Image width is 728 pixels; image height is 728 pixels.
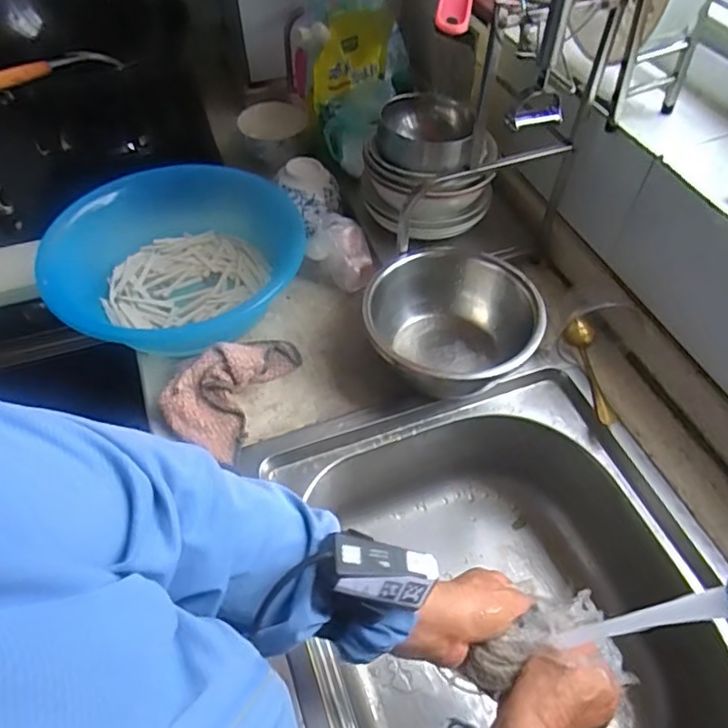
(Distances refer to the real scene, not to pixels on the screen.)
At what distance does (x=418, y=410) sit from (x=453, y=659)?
0.298 metres

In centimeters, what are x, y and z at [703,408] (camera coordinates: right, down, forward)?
(37.0, 4.8, 62.0)

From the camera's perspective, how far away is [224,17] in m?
0.988

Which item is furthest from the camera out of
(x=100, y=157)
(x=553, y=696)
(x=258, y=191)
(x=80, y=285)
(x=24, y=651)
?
(x=100, y=157)

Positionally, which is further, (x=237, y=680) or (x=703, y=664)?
(x=703, y=664)

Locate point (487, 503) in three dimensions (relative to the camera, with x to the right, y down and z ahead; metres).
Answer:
(0.169, 0.190, 0.776)

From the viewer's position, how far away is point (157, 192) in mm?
784

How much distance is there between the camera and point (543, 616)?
0.444 m

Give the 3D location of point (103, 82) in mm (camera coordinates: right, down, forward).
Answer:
(-416, -449, 905)

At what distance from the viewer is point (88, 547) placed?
9.79 inches

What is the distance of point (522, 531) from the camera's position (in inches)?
30.03

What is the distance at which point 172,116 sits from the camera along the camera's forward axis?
1.031 metres

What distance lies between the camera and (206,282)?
0.757m

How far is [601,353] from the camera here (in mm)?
712

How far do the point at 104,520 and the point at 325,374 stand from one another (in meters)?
0.437

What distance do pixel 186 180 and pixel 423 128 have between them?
0.330 m

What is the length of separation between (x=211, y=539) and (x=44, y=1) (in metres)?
1.141

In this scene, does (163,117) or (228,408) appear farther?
(163,117)

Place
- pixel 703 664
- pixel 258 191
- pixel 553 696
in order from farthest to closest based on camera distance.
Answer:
pixel 258 191 > pixel 703 664 > pixel 553 696

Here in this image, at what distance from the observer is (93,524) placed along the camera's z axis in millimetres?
257

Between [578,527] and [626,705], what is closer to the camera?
[626,705]

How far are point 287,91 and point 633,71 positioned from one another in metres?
0.615

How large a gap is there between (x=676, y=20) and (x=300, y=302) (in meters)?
0.508
